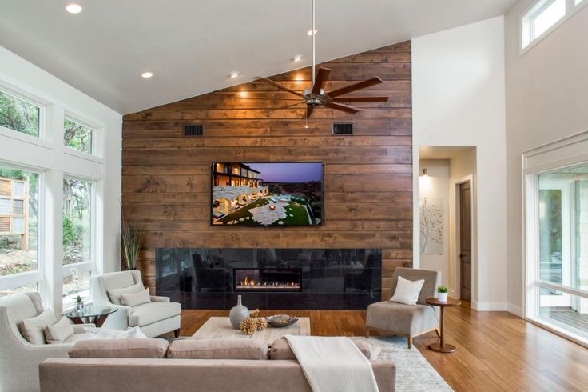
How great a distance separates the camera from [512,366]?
438 cm

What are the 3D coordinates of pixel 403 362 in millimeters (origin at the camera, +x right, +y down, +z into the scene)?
(1091, 1667, 4508)

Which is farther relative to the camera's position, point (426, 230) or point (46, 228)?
point (426, 230)

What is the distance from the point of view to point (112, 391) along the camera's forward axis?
258 centimetres

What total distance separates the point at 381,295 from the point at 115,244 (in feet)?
13.7

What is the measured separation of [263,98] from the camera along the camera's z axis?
23.5 feet

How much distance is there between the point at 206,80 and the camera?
6711 mm

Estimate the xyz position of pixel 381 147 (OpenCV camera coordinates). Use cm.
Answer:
(137, -76, 706)

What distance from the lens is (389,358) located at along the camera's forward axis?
184 inches

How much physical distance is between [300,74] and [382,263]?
3.25 m

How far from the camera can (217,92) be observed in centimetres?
722

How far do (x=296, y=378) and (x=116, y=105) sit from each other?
219 inches

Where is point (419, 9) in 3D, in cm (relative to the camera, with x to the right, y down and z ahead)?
(171, -253, 612)

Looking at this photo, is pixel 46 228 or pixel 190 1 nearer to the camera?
pixel 190 1

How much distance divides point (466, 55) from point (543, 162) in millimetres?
2173

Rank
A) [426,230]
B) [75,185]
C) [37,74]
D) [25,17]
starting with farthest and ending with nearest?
1. [426,230]
2. [75,185]
3. [37,74]
4. [25,17]

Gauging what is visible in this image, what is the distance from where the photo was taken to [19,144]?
473cm

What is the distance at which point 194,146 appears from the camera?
720 cm

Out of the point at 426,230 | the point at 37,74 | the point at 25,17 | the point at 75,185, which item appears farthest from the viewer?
the point at 426,230

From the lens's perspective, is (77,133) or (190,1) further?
(77,133)

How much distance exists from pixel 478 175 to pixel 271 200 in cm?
328

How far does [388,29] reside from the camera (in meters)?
6.52

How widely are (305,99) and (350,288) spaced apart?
12.4ft
